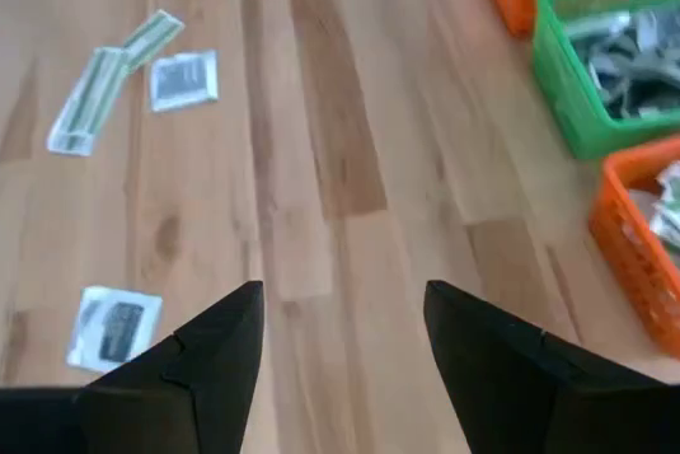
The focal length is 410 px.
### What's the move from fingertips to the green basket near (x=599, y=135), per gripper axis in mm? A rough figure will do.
149 millimeters right / 23 millimeters up / 134 millimeters forward

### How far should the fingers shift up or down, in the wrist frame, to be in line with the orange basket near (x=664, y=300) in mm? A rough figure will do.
48 millimeters down

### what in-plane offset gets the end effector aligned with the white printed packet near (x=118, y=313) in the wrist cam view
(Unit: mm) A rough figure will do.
138 millimeters left / 93 millimeters down

